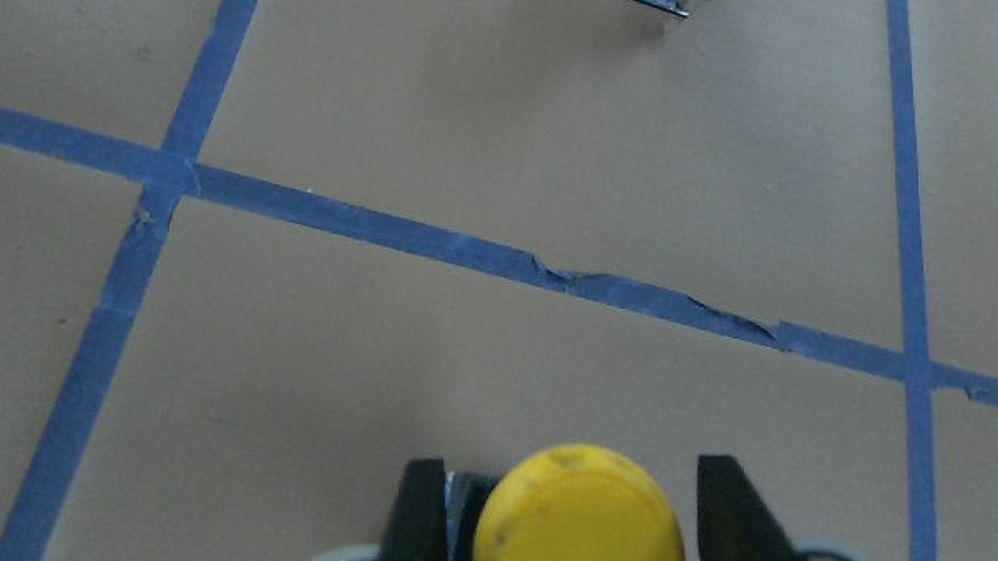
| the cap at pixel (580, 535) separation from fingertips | 2.2 centimeters. |
